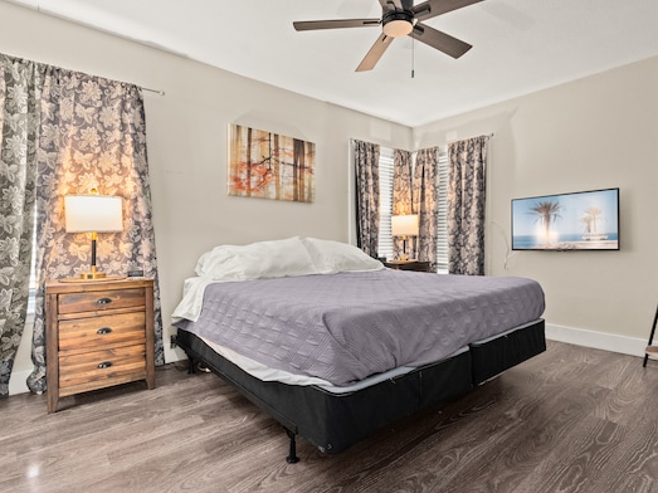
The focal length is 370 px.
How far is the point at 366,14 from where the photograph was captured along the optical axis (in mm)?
2742

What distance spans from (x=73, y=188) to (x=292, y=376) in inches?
91.2

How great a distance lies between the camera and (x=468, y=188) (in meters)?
4.55

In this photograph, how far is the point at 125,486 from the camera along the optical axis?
1623mm

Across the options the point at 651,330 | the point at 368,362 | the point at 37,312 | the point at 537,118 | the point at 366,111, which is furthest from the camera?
the point at 366,111

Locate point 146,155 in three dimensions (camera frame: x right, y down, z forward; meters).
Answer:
(-1.50, -0.76, 3.12)

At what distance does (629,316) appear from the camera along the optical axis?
3.36 metres

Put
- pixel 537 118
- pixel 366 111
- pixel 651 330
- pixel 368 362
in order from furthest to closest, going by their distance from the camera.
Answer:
1. pixel 366 111
2. pixel 537 118
3. pixel 651 330
4. pixel 368 362

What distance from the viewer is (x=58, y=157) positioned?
2.77 meters

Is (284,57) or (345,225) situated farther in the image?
(345,225)

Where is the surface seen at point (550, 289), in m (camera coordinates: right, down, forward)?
(2.45, 0.48, 3.94)

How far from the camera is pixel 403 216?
465cm

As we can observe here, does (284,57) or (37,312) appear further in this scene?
(284,57)

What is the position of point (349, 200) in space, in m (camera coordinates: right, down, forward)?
(0.26, -0.58, 4.61)

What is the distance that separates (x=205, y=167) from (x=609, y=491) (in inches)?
140

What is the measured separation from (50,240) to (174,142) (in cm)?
124

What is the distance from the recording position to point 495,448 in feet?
5.98

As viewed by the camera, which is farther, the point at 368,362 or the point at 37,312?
the point at 37,312

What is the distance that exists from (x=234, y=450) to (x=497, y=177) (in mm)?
4031

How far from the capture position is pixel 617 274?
344 cm

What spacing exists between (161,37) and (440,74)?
2.61m

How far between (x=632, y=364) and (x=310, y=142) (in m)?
3.75

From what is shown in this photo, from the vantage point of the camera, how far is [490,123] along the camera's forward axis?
445 cm
